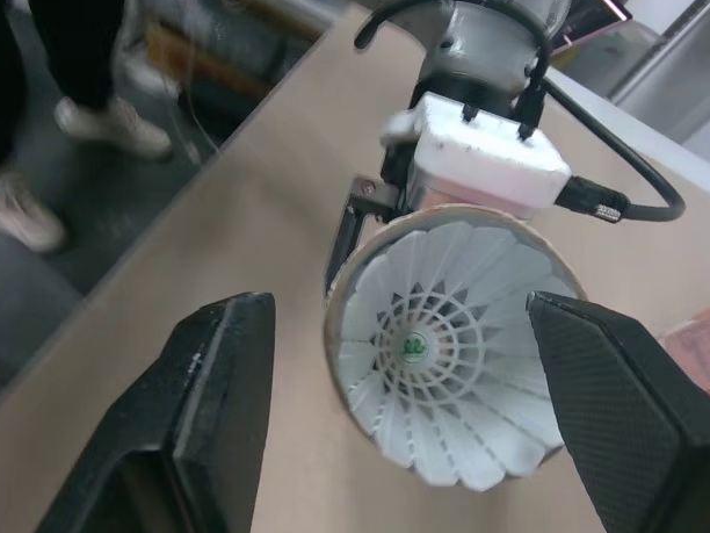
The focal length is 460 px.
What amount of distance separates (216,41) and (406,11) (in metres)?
1.071

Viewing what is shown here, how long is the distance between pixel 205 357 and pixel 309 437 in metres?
0.156

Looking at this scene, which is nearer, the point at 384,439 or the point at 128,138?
the point at 384,439

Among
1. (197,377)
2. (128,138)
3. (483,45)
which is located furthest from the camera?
(128,138)

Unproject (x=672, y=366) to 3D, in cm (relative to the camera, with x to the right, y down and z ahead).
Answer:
(4.7, 1.5, 6.7)

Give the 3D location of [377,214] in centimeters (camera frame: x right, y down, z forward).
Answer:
(0.9, -2.1, 18.8)

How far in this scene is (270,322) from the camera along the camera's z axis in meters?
0.093

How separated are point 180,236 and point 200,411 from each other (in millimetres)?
204

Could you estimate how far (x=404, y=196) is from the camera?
18.1cm

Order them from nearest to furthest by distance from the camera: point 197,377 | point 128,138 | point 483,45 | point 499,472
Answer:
1. point 197,377
2. point 499,472
3. point 483,45
4. point 128,138

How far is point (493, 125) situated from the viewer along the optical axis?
6.03 inches

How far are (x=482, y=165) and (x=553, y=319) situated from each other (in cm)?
5.5

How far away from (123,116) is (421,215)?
1.235 meters

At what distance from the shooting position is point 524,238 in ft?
0.388

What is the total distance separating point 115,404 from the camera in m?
0.061

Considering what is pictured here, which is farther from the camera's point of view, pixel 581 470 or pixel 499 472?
pixel 499 472

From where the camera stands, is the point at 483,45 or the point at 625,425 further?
the point at 483,45

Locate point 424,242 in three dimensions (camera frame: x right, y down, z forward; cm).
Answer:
(1.8, -0.6, 12.1)

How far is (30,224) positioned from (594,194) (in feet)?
3.544

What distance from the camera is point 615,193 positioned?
0.170m

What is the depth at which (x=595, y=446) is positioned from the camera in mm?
75

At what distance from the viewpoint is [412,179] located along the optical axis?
149mm

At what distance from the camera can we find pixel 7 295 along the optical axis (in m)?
0.331
